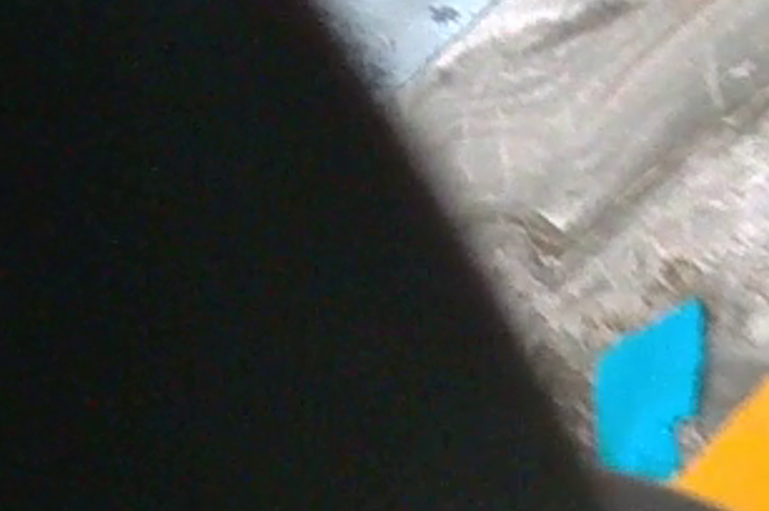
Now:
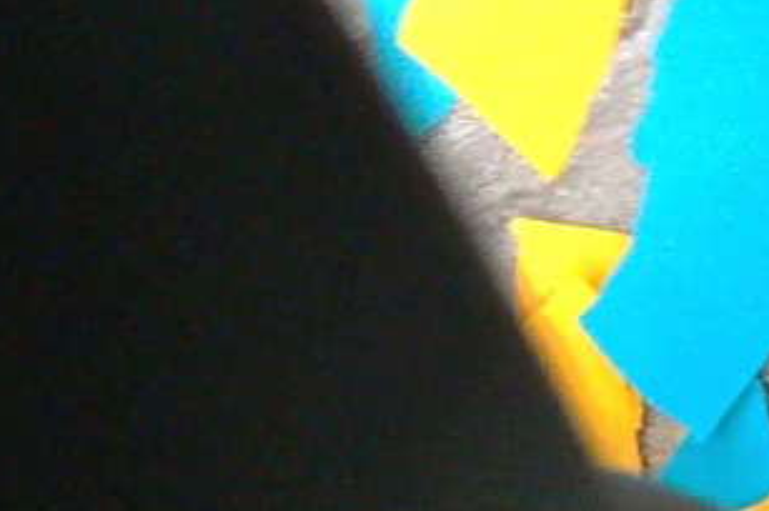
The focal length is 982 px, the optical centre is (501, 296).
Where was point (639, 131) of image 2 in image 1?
out of view
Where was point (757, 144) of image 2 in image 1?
out of view
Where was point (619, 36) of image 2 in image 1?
out of view
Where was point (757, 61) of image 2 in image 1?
out of view
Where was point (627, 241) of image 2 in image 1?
out of view
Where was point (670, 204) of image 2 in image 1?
out of view
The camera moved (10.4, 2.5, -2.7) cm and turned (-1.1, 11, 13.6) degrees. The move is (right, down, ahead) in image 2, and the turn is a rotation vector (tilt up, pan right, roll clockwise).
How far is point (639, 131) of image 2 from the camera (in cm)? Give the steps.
Same point in image 1: out of view, so can't triangulate
Depth ≈ 22.3 cm
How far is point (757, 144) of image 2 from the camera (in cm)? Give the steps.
Same point in image 1: out of view, so can't triangulate
Depth ≈ 20.3 cm
